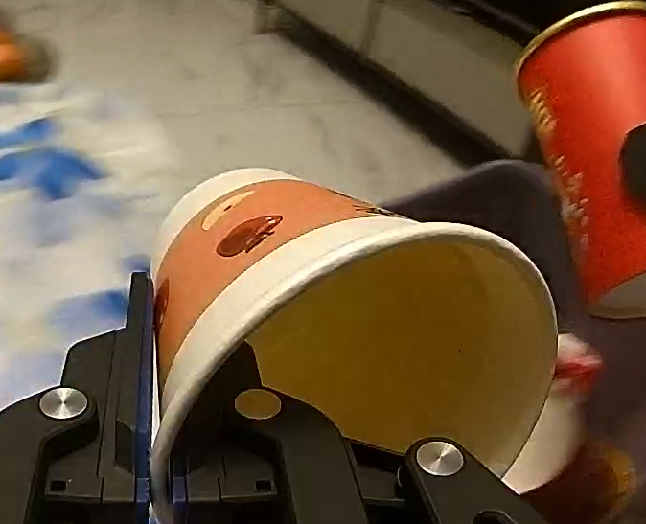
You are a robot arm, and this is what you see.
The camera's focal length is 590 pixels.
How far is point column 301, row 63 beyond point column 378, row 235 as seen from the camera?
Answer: 2.03 m
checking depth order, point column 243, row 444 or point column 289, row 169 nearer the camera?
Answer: point column 243, row 444
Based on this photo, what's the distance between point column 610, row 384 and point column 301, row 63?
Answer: 1.95 m
